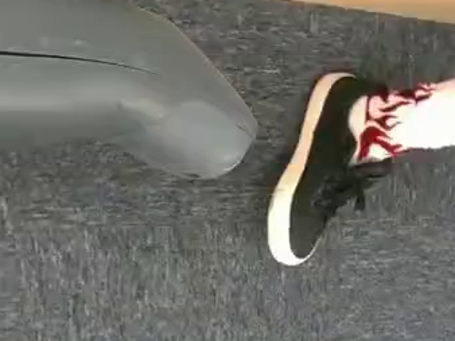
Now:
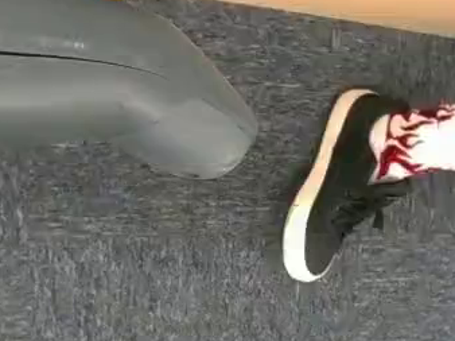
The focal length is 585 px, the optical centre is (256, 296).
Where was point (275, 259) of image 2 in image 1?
[260, 244]
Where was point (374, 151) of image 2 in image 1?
[354, 133]
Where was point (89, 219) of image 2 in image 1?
[74, 209]
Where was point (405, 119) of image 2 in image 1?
[384, 100]
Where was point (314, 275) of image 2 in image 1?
[299, 259]
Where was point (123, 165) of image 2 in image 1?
[106, 154]
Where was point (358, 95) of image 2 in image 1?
[337, 78]
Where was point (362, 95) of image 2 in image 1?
[341, 78]
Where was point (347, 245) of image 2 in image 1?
[331, 229]
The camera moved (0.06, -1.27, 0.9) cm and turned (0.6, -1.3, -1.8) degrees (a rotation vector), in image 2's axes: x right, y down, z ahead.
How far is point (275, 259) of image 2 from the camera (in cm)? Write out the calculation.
Same point in image 1: (260, 244)
Lens distortion: small
Corrected for the turn = (260, 244) rotated by (-0.6, 1.3, 1.8) degrees = (275, 251)
Disparity in y = 251 - 259 = -8 px, too small to triangulate
Estimated depth ≈ 87.9 cm
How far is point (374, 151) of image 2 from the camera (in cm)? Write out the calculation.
Same point in image 1: (354, 133)
Lens distortion: small
Corrected for the turn = (354, 133) rotated by (-0.6, 1.3, 1.8) degrees = (372, 142)
Disparity in y = 142 - 151 = -9 px, too small to triangulate
Estimated depth ≈ 77.1 cm
